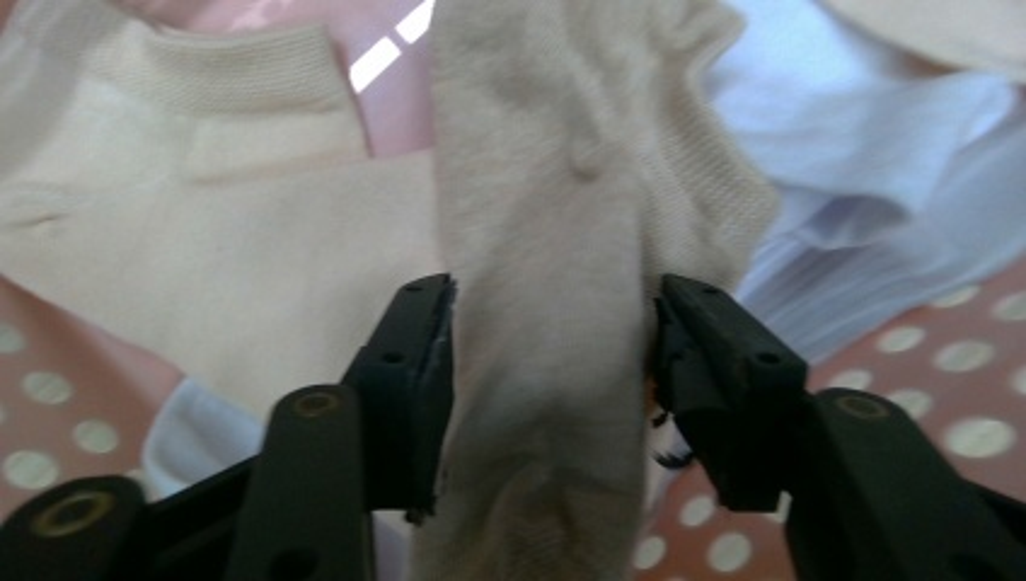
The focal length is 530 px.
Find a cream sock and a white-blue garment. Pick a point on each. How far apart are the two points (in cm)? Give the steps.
Cream sock: at (209, 223), depth ≈ 12.7 cm
White-blue garment: at (882, 139), depth ≈ 10.3 cm
Difference in the image plane ≈ 14.8 cm
Depth difference = 12.7 - 10.3 = 2.4 cm
Straight-line distance = √(difference in the image plane² + depth difference²) = √(14.8² + 2.4²) = 15.0 cm
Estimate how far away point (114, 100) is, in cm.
12.4
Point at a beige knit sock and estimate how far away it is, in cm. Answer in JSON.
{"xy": [603, 192], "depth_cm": 9.3}
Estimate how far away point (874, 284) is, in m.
0.12
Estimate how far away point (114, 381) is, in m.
0.13
